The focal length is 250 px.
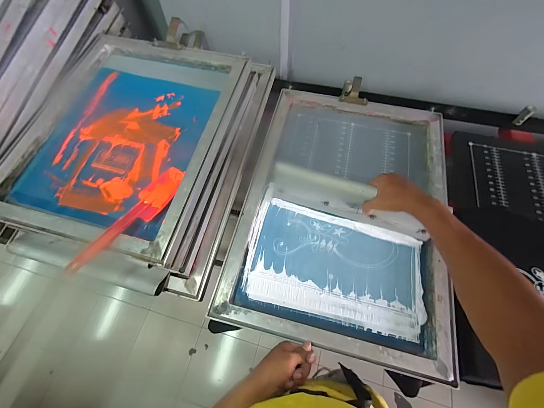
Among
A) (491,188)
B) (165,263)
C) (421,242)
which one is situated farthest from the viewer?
(491,188)

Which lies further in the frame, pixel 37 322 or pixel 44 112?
pixel 37 322

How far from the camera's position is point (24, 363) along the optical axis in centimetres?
117.6

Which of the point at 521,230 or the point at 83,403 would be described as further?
the point at 83,403

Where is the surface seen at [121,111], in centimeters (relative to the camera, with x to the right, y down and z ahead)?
(-35.1, -21.6, 57.7)

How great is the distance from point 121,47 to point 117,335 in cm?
136.1

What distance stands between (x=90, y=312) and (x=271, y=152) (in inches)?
52.69

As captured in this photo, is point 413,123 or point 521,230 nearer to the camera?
point 521,230

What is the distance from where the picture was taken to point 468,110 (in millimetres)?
727

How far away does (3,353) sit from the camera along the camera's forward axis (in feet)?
3.870

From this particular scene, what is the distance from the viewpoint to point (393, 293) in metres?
0.520

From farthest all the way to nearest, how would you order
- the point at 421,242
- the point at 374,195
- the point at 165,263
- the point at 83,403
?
the point at 83,403 → the point at 421,242 → the point at 374,195 → the point at 165,263

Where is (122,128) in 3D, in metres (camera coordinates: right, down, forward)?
(-0.337, -0.171, 0.559)

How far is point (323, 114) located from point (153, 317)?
1.228m

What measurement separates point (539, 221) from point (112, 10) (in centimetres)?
119.3

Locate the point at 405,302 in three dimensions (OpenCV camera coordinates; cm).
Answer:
(27.6, 20.3, 51.1)

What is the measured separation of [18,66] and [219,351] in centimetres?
124.2

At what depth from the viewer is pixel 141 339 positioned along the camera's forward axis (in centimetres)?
122.1

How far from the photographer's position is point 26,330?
3.997ft

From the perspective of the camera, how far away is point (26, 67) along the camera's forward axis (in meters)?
0.530

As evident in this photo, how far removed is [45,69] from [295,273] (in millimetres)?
728

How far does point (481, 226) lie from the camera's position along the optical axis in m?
0.580

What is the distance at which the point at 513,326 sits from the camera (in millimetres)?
293
